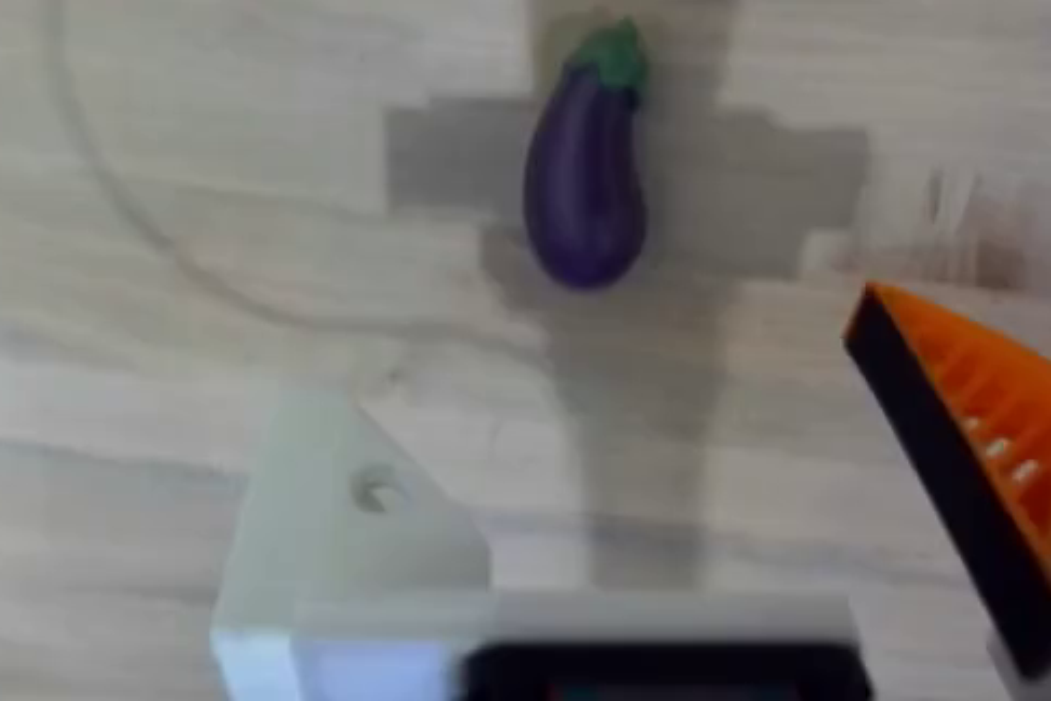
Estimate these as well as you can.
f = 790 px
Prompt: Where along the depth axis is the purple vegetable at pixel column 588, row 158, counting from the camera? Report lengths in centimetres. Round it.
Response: 27cm

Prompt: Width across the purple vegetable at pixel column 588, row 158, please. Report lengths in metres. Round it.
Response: 0.04m

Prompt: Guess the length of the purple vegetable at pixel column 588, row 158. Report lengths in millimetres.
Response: 88mm

